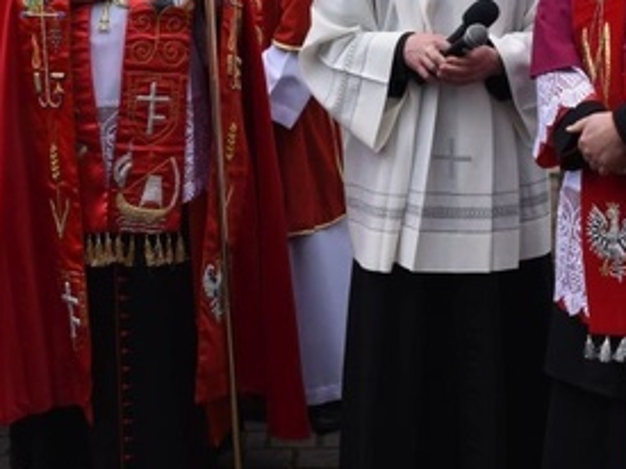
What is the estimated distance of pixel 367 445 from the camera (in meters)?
4.26

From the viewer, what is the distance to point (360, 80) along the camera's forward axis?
4.20m

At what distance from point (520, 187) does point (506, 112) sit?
237 millimetres

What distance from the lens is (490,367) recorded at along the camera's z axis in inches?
167

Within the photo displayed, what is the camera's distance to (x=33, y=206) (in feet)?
14.5

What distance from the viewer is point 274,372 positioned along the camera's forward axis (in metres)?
4.68

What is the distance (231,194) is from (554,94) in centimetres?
126

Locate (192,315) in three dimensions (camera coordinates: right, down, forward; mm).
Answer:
(-383, 257, 4523)

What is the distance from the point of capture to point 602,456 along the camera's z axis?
3.79m

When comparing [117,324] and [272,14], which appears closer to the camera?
[117,324]

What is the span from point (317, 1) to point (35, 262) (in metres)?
1.21

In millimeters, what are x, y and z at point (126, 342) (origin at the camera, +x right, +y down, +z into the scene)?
(-585, 339, 4477)

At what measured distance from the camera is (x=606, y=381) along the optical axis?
12.0 ft

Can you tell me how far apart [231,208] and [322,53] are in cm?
59

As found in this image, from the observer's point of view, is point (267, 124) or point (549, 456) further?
point (267, 124)

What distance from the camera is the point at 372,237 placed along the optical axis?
4245mm

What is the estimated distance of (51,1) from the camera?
14.0 feet

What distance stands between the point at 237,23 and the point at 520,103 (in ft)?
3.31

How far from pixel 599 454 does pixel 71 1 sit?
6.82 ft

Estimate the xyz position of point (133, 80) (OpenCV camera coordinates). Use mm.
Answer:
(-553, -478, 4306)
